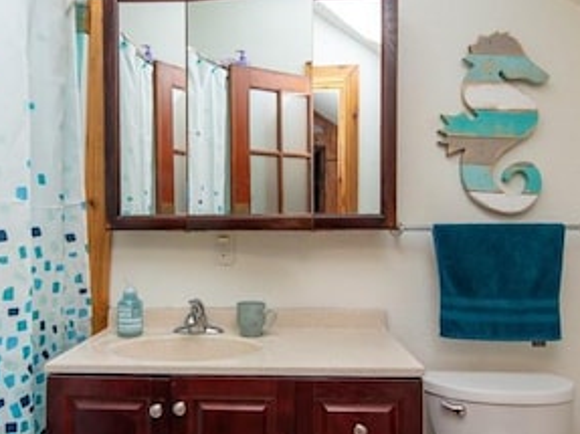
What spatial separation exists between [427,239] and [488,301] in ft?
0.88

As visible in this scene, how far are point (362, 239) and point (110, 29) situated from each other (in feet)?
3.42

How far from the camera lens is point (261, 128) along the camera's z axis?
1.53 metres

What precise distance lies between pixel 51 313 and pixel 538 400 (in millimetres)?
1378

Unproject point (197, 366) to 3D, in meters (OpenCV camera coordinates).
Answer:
(-0.23, 0.36, 1.16)

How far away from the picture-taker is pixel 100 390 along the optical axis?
1.15m

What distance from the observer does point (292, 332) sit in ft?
5.15

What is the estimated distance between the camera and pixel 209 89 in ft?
5.07

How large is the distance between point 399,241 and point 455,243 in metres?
0.18

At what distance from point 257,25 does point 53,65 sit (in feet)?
2.01

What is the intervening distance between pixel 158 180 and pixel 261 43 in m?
0.53

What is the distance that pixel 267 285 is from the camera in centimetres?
162

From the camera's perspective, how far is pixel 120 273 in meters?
1.61

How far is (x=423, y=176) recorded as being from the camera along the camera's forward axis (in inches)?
64.5

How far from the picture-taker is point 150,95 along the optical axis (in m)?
1.55

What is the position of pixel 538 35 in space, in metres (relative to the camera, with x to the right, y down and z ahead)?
(0.79, -0.58, 1.65)

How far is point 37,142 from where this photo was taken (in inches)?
50.8

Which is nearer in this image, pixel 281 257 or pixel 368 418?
pixel 368 418

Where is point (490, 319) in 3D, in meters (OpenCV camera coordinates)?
(0.59, 0.31, 1.51)

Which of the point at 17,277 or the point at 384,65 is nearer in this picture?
the point at 17,277

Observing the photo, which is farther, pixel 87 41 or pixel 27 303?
pixel 87 41
